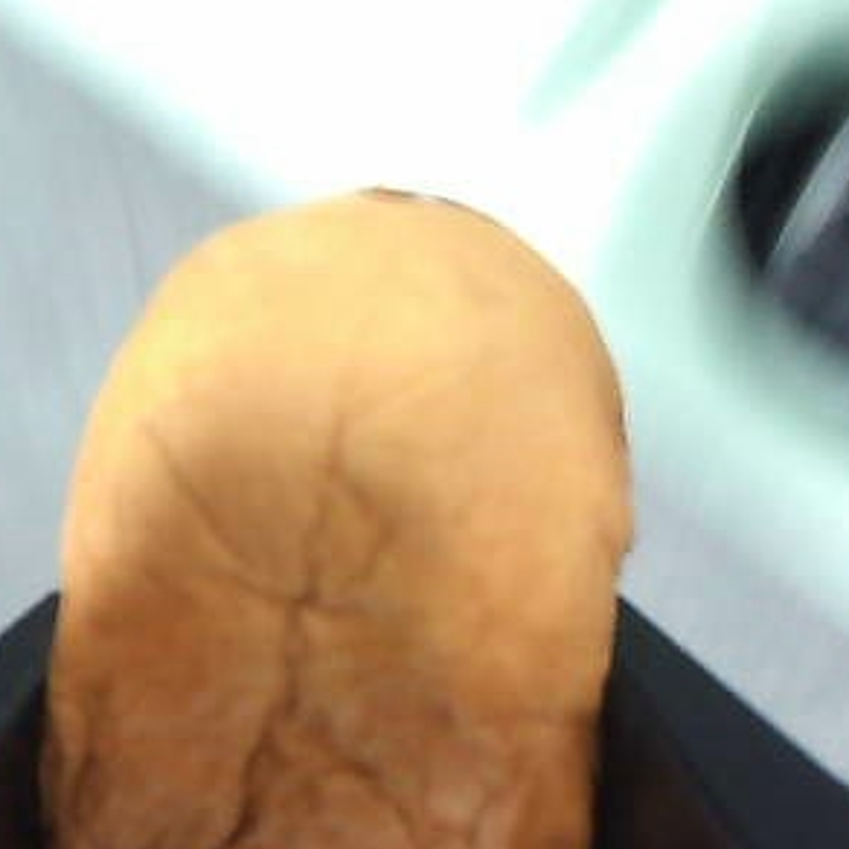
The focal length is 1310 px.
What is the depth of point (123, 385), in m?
0.104
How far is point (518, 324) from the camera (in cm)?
10.1
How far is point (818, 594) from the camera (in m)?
0.259
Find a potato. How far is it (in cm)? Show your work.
Location: (347, 521)
Opposite edges: (65, 589), (608, 645)
Apparent size = sqrt((608 - 65)^2 + (645 - 589)^2) = 546 px
Physical size ≈ 4.2 cm
Distance = focal length * physical size / apparent size = 1310 * 4.2 / 546 = 10.1 cm
